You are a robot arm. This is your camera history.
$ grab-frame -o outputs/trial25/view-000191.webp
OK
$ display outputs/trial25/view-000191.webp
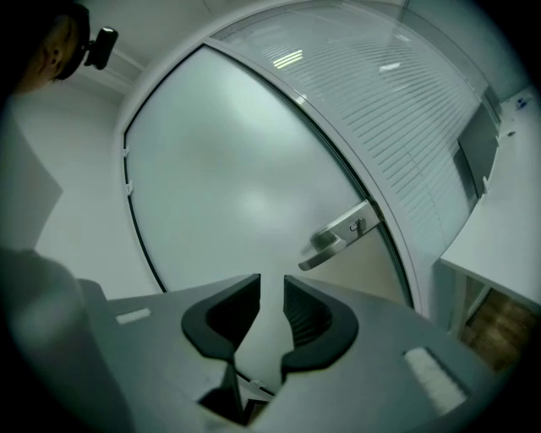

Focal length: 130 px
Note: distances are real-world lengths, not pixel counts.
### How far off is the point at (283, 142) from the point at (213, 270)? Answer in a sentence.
I get 45.6 cm.

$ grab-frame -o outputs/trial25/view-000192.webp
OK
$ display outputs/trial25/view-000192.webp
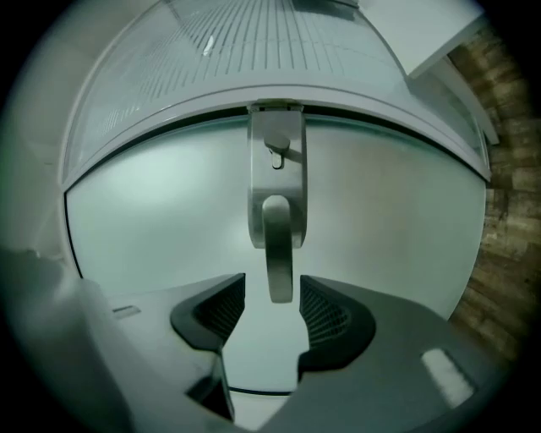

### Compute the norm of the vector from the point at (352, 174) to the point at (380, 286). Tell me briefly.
19.1 cm or so.

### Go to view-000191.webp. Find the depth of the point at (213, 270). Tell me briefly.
Looks like 38.8 cm.

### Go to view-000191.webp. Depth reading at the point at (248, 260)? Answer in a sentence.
It's roughly 35.6 cm from the lens.

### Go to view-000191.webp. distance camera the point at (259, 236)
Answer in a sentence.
The point at (259, 236) sits about 34.5 cm away.

